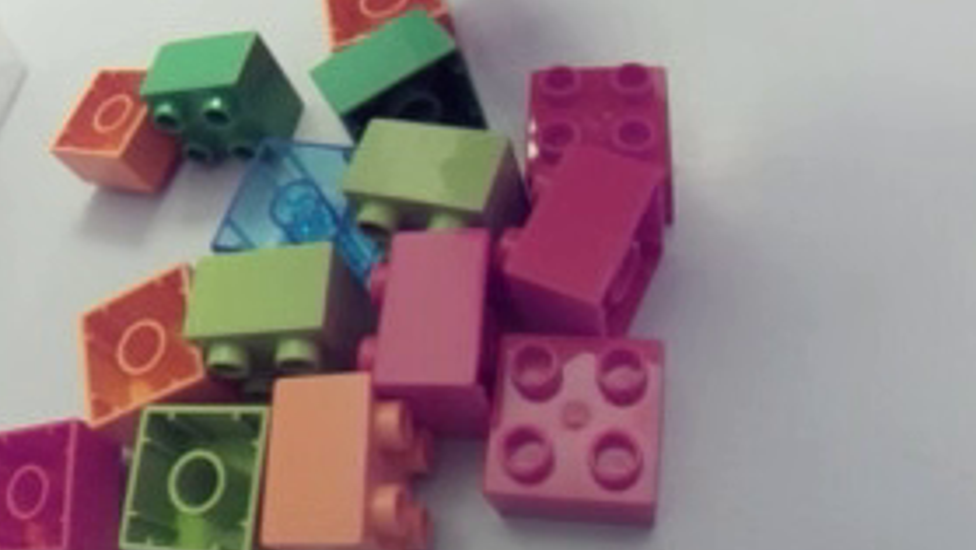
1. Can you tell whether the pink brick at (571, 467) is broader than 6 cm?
No.
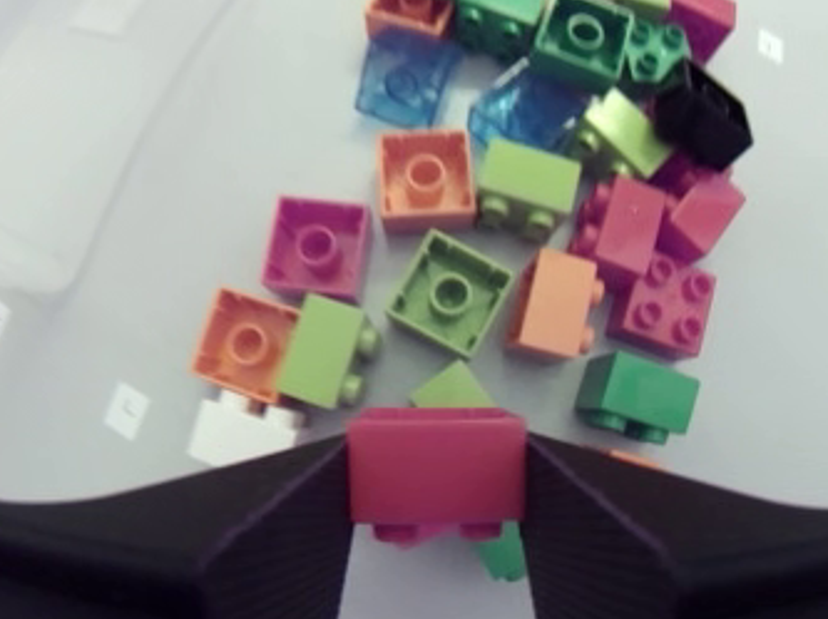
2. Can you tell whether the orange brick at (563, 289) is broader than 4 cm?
No.
